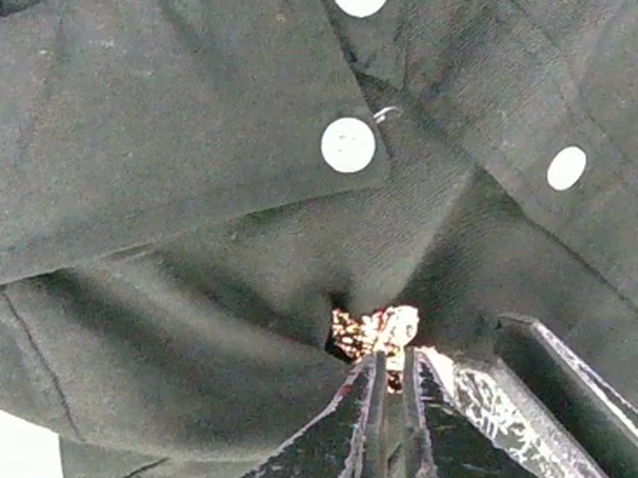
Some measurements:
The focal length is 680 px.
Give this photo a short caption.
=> Gripper at work on dark clothing
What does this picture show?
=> A gripper's jaws are at a small, sparkly gold-coloured object lying on a dark garment with white buttons.
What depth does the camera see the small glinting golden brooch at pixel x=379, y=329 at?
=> Somewhere near 18 cm.
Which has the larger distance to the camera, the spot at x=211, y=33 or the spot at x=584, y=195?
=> My answer is the spot at x=584, y=195.
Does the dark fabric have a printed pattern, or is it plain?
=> Plain, with visible seams and folds
